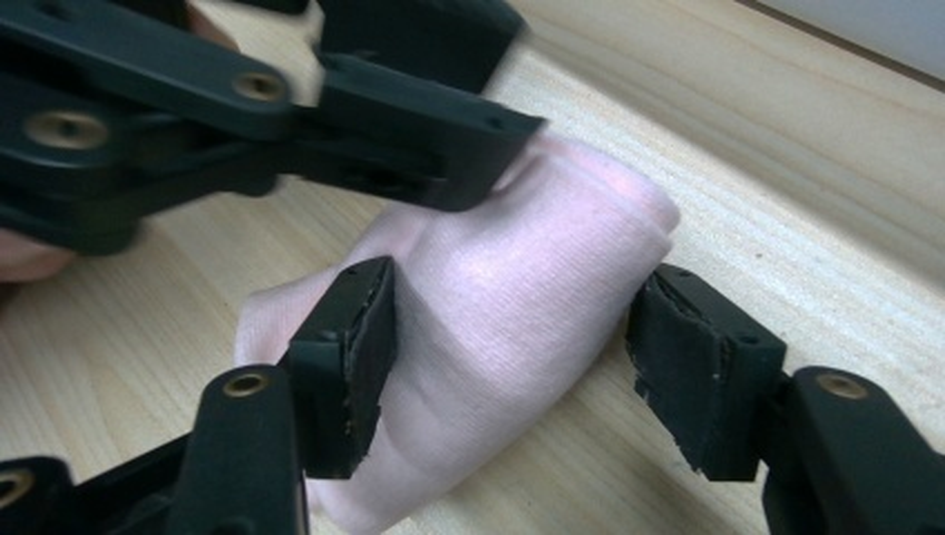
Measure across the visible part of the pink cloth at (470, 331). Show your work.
Physical size ≈ 4.9 cm
Edge pixels: (368, 229), (547, 408)
Size in pixels = √((547 − 368)² + (408 − 229)²) = 253 px
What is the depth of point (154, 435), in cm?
12.6
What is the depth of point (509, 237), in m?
0.080
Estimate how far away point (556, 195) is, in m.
0.079
